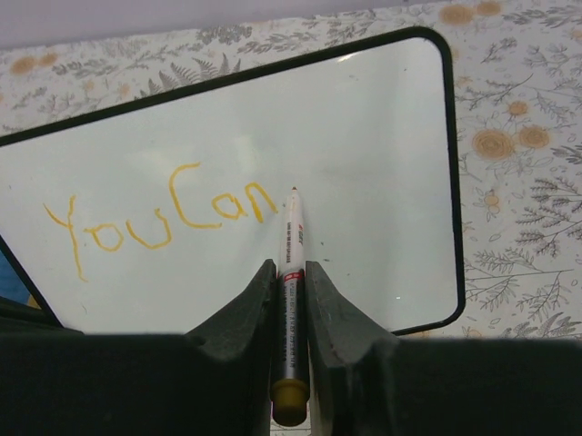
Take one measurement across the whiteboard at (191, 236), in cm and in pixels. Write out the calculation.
Physical size ≈ 29.5 cm
Opposite edges: (24, 281), (454, 168)
Size in pixels = √((454 − 24)² + (281 − 168)²) = 445 px
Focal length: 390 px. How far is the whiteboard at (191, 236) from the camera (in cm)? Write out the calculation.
Depth = focal length × physical size ÷ size in pixels = 390 × 29.5 ÷ 445 = 25.9 cm
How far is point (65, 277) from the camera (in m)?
0.270
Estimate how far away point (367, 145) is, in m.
0.233
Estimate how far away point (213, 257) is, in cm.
26.7
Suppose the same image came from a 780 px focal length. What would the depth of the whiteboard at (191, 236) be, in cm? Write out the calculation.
Depth = focal length × physical size ÷ size in pixels = 780 × 29.5 ÷ 445 = 51.7 cm
